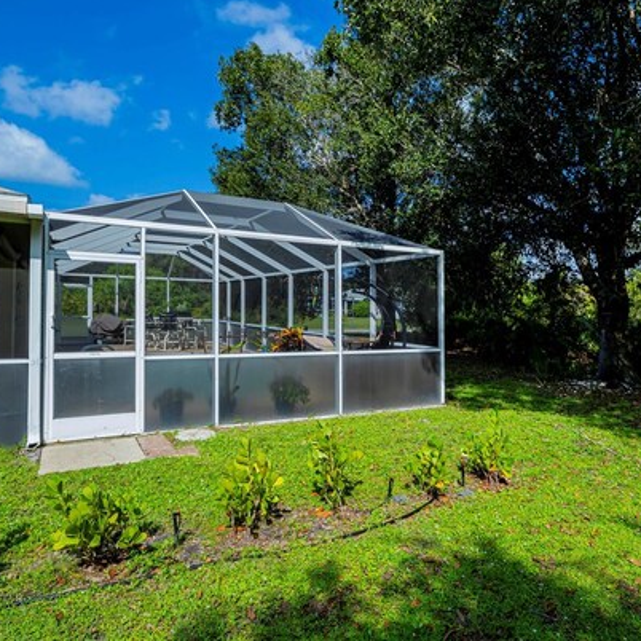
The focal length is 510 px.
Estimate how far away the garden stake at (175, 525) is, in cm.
336.7
